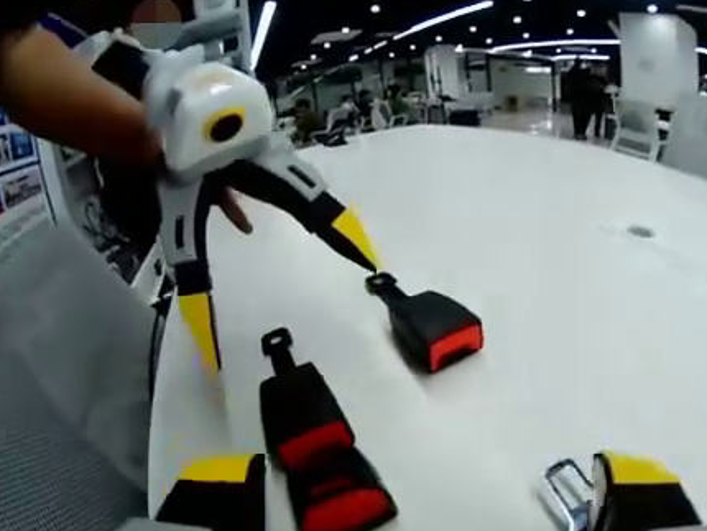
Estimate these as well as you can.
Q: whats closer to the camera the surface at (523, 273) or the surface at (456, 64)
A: The surface at (523, 273) is closer.
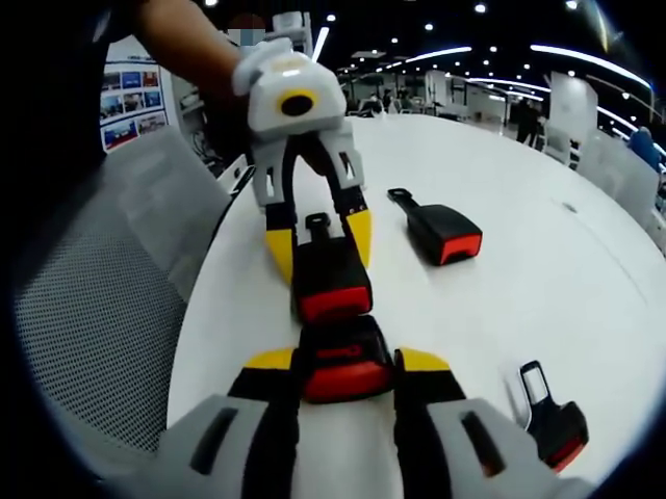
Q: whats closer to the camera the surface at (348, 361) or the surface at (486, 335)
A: The surface at (348, 361) is closer.
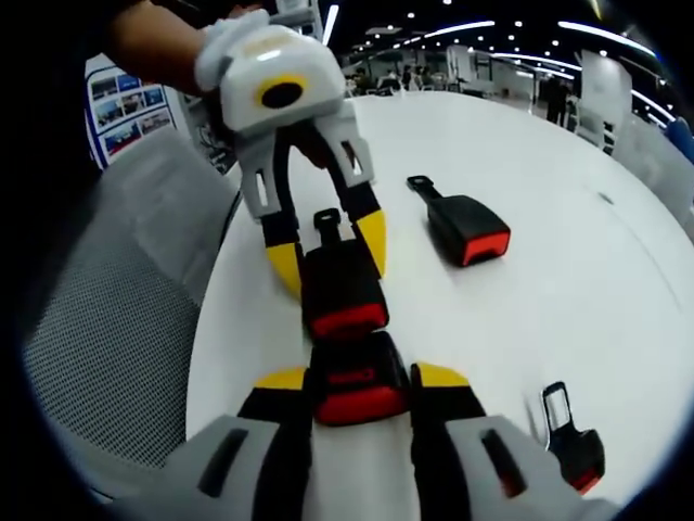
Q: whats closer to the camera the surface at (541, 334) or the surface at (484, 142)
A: The surface at (541, 334) is closer.
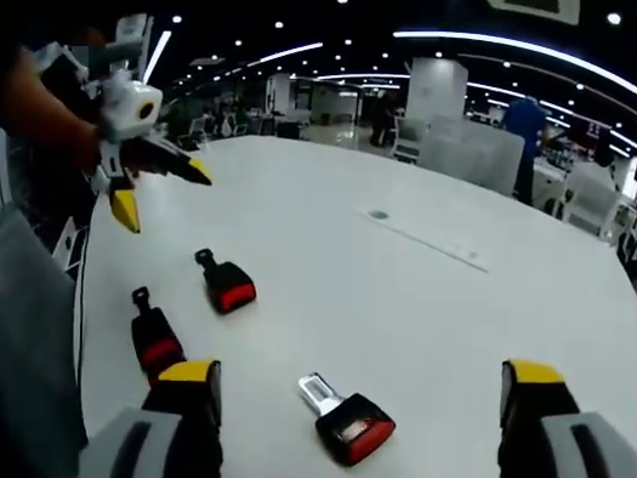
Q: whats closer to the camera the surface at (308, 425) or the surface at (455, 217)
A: The surface at (308, 425) is closer.
